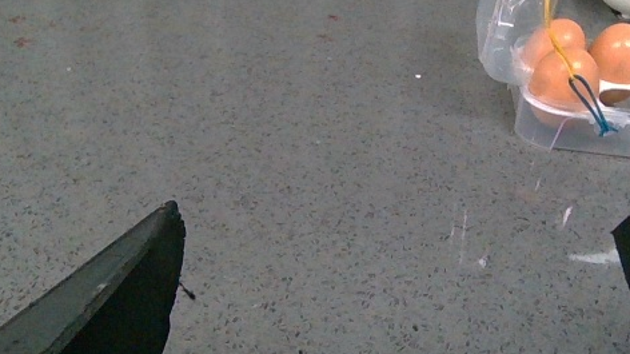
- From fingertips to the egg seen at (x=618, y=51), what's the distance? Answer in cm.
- about 31.1 centimetres
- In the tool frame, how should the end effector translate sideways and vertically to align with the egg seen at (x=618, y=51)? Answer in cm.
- right 17.0 centimetres and down 7.4 centimetres
